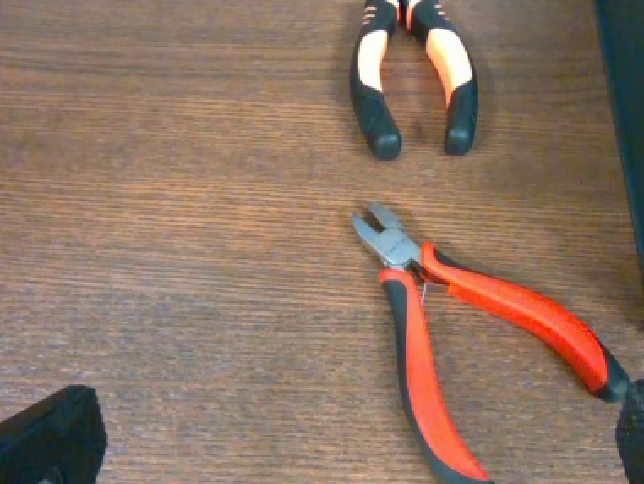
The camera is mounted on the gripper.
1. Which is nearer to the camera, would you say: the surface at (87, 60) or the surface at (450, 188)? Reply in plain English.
The surface at (450, 188) is in front.
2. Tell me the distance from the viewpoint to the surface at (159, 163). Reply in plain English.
That's 9.4in.
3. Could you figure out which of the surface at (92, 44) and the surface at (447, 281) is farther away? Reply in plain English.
The surface at (92, 44) is deeper.
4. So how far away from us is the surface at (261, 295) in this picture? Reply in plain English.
The surface at (261, 295) sits about 8.2in away.
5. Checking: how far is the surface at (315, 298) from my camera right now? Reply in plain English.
The surface at (315, 298) sits about 8.1in away.
